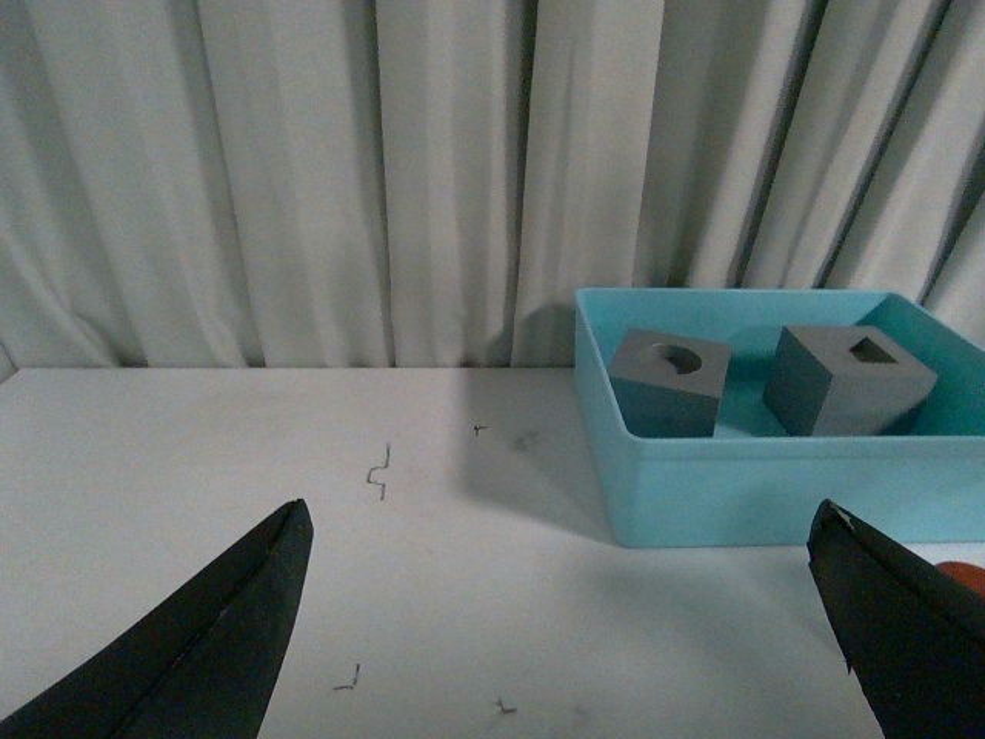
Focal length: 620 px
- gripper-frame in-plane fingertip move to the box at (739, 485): Right by 15.2 cm, then down by 18.9 cm.
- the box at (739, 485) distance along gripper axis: 23.1 cm.
